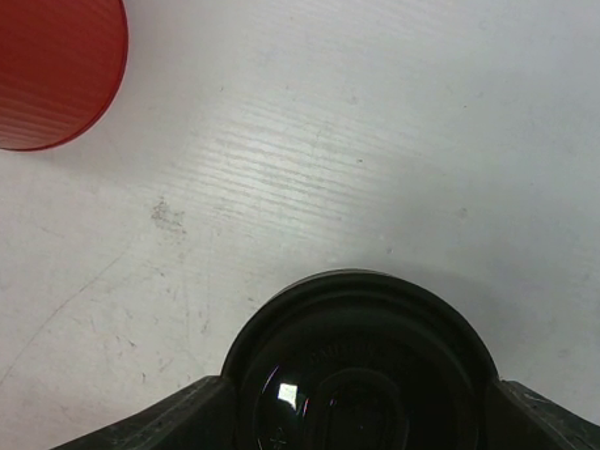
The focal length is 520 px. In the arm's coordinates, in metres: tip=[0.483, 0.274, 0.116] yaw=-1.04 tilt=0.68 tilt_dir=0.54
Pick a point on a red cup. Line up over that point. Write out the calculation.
Red cup: pixel (36, 54)
Going straight down, the gripper lands at: (350, 362)
Error right in the picture ≈ -0.114 m
Error up in the picture ≈ 0.097 m
Picture right, in the arm's axes = (cos(yaw), sin(yaw)) = (cos(-1.04), sin(-1.04)) = (0.506, -0.862)
Picture up, in the arm's axes = (-sin(yaw), cos(yaw)) = (0.862, 0.506)
Move = error right · picture right + error up · picture up = -0.114 · (0.506, -0.862) + 0.097 · (0.862, 0.506) = (0.026, 0.147) m
Goal = tip + move = (0.483, 0.274) + (0.026, 0.147) = (0.509, 0.421) m
Distance to move = √(0.026² + 0.147²) = 0.149 m
Already lined up (within 0.02 m)? 0.149 ≥ 0.02, so no
